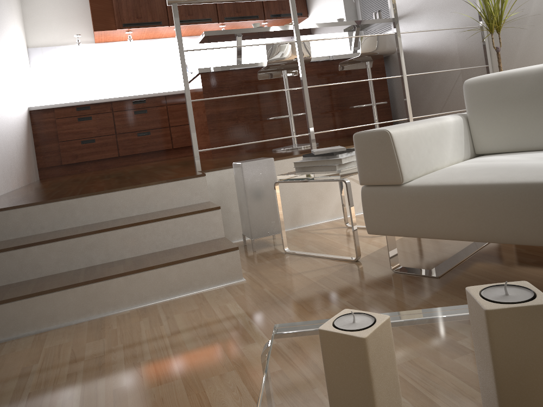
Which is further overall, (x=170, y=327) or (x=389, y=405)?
(x=170, y=327)

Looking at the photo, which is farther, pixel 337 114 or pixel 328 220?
pixel 337 114

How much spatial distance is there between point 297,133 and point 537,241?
10.0 ft

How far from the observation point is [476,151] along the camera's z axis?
81.4 inches

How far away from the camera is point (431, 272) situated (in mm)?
1880

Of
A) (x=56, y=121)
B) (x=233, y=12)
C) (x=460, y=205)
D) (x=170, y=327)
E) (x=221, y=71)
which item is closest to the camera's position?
(x=460, y=205)

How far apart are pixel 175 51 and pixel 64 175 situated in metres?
2.15

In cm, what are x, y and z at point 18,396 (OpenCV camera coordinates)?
(-70, 53, 142)

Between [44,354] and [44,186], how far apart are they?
86.8 inches

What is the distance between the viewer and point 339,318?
0.63 meters

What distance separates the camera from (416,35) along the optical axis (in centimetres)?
413

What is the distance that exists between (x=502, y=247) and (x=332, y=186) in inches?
47.3

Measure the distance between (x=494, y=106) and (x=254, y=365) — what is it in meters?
1.44

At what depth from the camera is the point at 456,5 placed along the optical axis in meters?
3.60

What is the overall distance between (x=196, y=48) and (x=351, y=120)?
9.15 feet

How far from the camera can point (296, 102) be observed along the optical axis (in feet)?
14.1

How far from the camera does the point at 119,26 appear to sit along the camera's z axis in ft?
17.3

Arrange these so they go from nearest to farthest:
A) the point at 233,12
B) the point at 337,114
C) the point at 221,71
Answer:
the point at 221,71 → the point at 337,114 → the point at 233,12

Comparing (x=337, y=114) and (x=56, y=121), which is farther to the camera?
(x=56, y=121)

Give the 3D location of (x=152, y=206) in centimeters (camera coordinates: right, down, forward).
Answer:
(-61, 1, 247)

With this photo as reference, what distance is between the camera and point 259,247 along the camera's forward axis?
2.68 metres

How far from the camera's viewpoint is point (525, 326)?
484 millimetres

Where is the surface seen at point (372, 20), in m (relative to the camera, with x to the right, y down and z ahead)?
(0.96, -1.71, 4.28)
